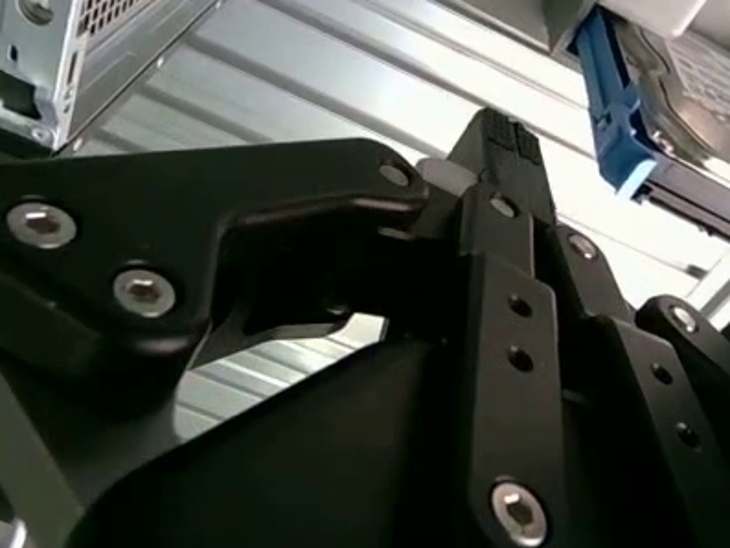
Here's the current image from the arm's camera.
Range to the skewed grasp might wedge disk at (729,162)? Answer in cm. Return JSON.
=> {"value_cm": 21.2}
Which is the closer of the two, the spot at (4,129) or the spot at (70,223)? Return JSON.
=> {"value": "spot at (70,223)"}
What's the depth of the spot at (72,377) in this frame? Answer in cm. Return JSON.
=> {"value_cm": 7.4}
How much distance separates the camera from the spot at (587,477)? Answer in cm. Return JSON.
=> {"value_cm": 8.3}
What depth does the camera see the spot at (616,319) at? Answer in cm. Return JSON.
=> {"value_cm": 10.3}
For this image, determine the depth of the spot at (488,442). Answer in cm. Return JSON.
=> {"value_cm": 7.1}
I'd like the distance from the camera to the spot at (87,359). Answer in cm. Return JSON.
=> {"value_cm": 7.2}
